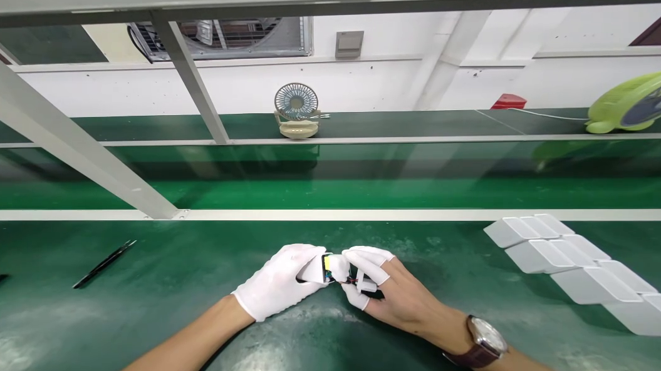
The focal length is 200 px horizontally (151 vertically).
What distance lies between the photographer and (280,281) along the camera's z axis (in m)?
0.242

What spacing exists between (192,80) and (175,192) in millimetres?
416

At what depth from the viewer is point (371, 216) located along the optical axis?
1.332ft

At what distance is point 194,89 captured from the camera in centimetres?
55.3

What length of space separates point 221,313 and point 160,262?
21.2 centimetres

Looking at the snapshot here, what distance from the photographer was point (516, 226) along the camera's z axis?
1.328 feet

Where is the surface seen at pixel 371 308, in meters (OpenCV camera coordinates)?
(0.052, 0.208, 0.242)

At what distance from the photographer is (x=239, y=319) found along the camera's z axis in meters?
0.218

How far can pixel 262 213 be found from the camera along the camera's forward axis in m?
0.401

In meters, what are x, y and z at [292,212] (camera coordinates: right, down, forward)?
(-0.080, 0.076, 0.399)

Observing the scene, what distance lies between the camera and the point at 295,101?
27.32 inches

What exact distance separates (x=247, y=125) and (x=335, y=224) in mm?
909

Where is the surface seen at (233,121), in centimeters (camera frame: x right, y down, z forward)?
(-50.0, -43.5, 99.0)

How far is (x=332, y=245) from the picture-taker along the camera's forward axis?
37.8 centimetres

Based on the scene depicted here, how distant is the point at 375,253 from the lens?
0.882 ft
